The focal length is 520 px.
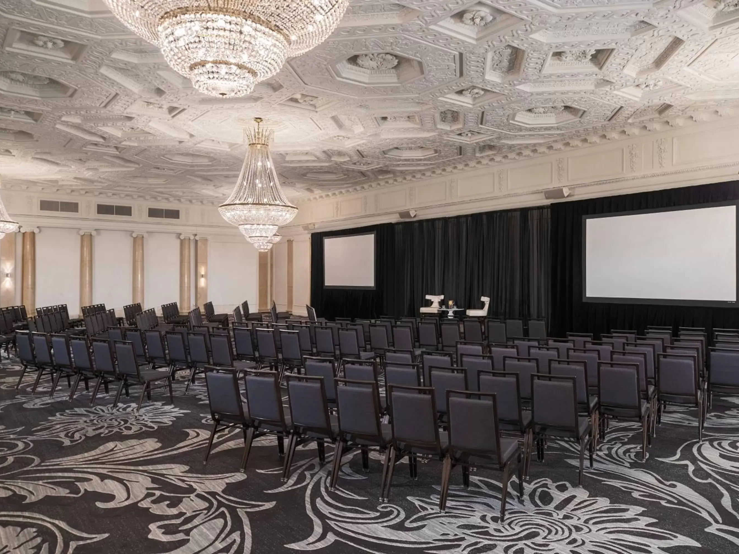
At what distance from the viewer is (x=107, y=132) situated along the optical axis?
10.3m

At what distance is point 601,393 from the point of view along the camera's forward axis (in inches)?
191

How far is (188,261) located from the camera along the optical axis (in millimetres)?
19648

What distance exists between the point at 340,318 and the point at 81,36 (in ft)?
42.0

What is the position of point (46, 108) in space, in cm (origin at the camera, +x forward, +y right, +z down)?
(862, -525, -275)

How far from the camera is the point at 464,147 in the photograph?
11.7 meters

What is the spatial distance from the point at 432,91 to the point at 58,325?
400 inches

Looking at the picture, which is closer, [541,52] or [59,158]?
[541,52]

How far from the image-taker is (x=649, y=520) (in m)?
3.52

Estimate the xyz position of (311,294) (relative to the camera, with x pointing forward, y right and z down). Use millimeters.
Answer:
(19492, -2144, 631)

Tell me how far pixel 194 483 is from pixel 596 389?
12.9ft

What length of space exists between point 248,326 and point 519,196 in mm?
7080

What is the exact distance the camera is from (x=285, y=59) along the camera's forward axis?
364 centimetres

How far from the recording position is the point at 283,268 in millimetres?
21155

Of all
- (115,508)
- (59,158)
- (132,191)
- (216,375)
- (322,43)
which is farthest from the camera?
(132,191)

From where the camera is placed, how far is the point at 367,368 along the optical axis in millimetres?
4962

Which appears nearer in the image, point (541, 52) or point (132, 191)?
point (541, 52)

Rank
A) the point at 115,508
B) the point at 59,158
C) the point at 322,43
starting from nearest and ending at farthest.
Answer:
the point at 115,508
the point at 322,43
the point at 59,158

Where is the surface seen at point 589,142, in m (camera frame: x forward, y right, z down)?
(11.12, 4.70, -2.88)

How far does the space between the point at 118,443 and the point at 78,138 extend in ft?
25.4

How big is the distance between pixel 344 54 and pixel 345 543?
218 inches

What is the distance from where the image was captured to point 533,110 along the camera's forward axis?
9661 millimetres

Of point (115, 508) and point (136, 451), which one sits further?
point (136, 451)
